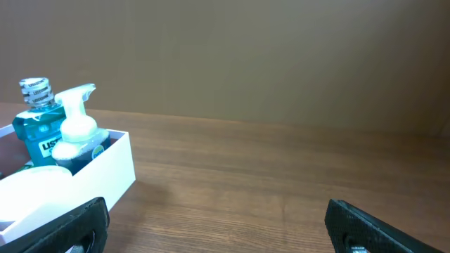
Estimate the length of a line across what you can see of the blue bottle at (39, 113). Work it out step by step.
Real size ≈ 11.4 cm
Edges: (32, 160), (46, 78)
Size in the image = sqrt((46 - 32)^2 + (160 - 78)^2) = 83 px
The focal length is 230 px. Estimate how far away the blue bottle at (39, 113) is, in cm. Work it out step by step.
Depth = focal length * real size / size in the image = 230 * 11.4 / 83 = 31.6 cm
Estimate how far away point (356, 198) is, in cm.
37.6
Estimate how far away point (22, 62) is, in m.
0.62
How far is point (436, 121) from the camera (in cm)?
58.9
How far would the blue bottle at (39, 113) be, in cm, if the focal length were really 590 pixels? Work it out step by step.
Depth = focal length * real size / size in the image = 590 * 11.4 / 83 = 81.0 cm
